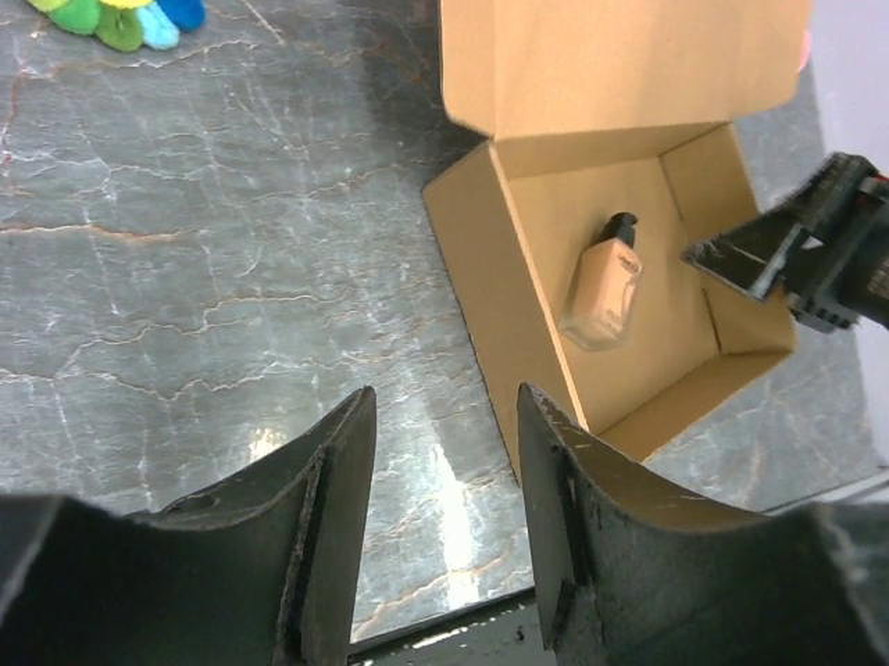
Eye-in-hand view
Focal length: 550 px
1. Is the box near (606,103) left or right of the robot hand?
The box near (606,103)? right.
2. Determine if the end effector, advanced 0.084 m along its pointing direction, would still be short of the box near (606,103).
Yes.
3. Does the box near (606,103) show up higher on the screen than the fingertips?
Yes.
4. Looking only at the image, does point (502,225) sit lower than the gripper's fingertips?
No.
